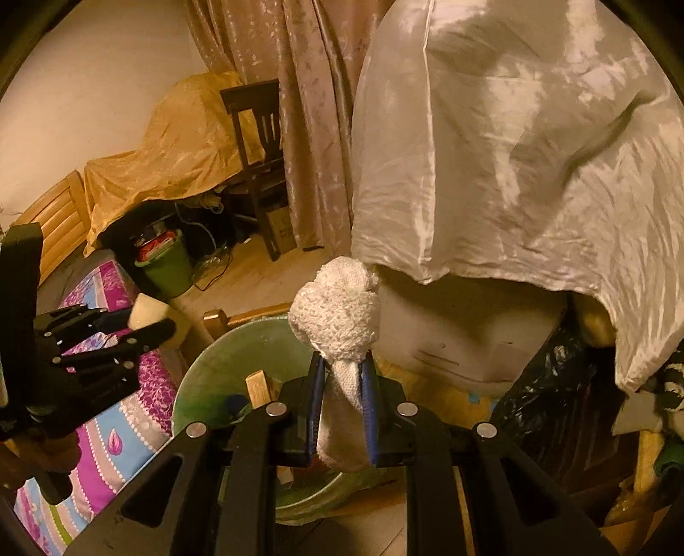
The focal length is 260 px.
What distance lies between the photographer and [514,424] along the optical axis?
436 mm

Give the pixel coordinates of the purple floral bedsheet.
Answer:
(107, 448)

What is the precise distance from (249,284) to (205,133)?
36.23 inches

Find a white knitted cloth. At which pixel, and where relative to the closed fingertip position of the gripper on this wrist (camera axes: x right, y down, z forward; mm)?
(337, 316), offset (-3, -25, -15)

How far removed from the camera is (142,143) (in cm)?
123.2

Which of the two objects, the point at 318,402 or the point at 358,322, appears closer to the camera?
the point at 318,402

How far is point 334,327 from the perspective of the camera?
0.11m

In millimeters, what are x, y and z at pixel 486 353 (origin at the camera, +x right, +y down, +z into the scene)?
(368, 160, 582)

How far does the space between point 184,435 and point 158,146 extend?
73.00 inches

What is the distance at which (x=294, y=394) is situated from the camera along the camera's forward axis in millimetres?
89

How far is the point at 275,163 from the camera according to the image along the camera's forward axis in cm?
122.9

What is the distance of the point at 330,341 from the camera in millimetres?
112

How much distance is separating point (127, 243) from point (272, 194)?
917 millimetres

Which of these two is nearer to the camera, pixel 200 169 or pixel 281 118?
pixel 281 118

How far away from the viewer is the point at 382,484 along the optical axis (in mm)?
369

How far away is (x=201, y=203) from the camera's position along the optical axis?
52.74 inches

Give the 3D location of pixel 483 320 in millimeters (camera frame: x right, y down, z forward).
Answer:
(324, 68, 533)

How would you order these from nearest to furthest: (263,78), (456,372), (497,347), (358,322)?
(358,322)
(497,347)
(456,372)
(263,78)

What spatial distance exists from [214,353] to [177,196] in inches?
47.99
